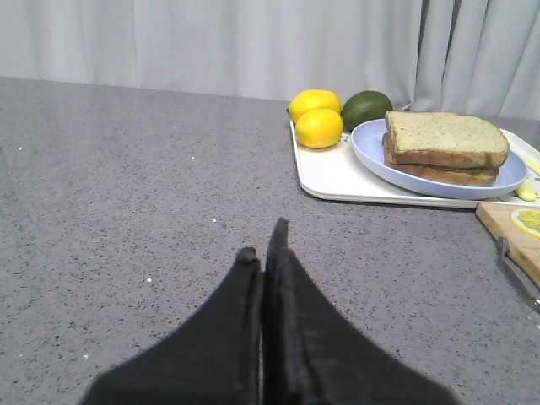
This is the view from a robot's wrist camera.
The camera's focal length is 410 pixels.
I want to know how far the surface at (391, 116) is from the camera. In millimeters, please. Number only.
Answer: 579
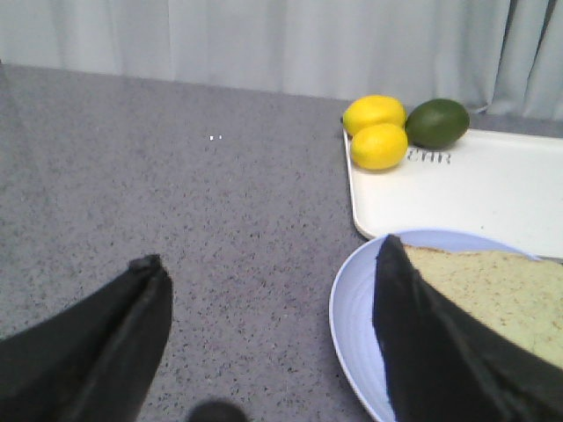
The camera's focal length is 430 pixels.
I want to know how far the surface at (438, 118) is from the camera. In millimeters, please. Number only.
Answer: 559
